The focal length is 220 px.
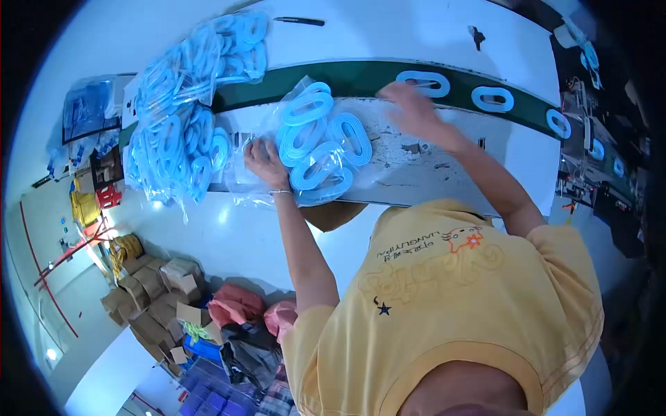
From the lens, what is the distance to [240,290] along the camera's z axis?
1.952m

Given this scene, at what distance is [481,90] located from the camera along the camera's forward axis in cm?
33.4

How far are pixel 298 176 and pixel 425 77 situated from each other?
14.26 inches

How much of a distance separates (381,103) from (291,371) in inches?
20.24

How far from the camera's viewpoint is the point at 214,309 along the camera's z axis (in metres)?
1.705

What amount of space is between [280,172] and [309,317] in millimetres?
318

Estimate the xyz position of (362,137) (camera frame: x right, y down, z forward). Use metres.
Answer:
(0.062, -0.174, 0.426)

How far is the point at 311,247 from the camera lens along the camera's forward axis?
426 mm

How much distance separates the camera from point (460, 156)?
0.308 m

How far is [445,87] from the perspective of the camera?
1.163 ft

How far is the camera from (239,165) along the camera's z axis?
0.535 metres

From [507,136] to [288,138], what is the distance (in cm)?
49.6

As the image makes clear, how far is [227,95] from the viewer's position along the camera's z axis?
19.56 inches

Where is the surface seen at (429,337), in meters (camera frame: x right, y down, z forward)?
(0.088, 0.107, 0.161)

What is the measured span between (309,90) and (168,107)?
0.386 meters

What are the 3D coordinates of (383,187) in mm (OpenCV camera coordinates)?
(111, -73, 466)

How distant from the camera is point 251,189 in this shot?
51.2cm
